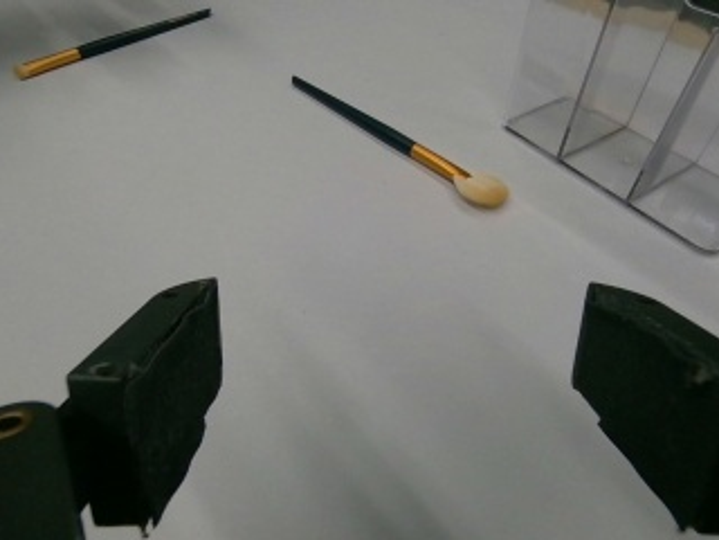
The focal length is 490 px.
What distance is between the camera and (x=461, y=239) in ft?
0.71

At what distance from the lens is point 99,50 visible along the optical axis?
350 mm

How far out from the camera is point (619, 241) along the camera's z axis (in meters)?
0.21

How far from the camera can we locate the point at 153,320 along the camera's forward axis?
78 millimetres

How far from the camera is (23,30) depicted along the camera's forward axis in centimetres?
38.5

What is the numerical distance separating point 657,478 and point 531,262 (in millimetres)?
137

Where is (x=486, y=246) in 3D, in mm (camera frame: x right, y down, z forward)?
(55, -10, 213)

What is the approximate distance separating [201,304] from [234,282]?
120 mm

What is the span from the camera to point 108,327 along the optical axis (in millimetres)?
190

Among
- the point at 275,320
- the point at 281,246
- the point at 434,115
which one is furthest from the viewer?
the point at 434,115

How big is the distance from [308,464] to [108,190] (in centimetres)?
17.9

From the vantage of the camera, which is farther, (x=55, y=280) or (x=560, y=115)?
(x=560, y=115)

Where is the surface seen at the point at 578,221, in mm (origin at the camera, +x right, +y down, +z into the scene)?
(99, -22, 223)

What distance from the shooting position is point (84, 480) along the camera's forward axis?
65mm

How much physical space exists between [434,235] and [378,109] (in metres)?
0.11

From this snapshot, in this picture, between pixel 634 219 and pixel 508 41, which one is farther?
pixel 508 41

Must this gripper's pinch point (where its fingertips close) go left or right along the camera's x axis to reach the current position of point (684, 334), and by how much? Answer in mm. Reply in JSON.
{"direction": "right", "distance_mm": 44}

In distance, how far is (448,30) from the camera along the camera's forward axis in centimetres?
36.2

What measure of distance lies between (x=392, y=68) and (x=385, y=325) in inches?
8.12

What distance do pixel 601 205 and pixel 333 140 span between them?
0.459ft

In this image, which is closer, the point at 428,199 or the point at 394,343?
the point at 394,343

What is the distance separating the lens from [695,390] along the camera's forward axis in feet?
0.23

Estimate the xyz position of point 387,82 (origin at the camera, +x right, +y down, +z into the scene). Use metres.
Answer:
(0.018, -0.120, 0.311)

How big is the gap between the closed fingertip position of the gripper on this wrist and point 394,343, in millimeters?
73

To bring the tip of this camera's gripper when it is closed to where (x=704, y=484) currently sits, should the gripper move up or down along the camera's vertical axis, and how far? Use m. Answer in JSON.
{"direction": "down", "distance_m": 0.023}

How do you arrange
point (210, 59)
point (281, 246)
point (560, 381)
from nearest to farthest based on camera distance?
point (560, 381) < point (281, 246) < point (210, 59)

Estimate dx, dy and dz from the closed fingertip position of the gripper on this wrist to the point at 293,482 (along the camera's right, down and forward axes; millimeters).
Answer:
(-27, 59, 37)
